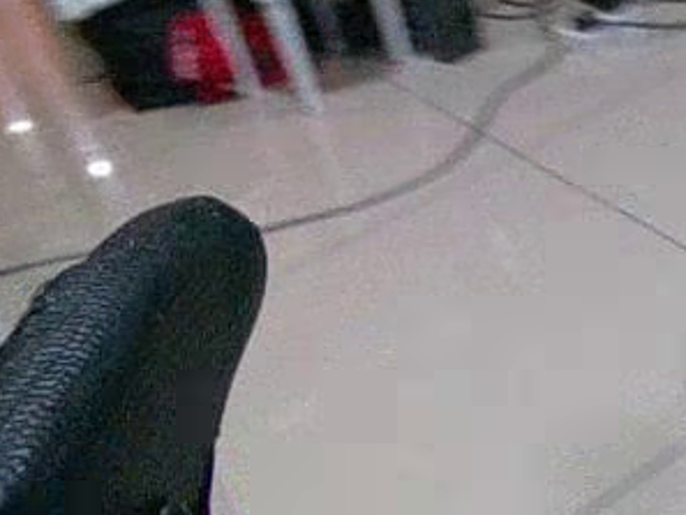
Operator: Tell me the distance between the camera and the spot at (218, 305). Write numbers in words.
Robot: nine centimetres
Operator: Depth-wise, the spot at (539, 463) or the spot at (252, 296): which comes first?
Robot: the spot at (252, 296)
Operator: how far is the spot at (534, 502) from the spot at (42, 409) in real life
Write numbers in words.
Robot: eighty-one centimetres
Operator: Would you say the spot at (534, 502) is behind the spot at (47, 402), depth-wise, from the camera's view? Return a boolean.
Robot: true
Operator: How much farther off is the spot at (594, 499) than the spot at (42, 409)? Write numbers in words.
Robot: seventy-four centimetres
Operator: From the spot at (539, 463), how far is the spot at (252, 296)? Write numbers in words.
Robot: eighty centimetres
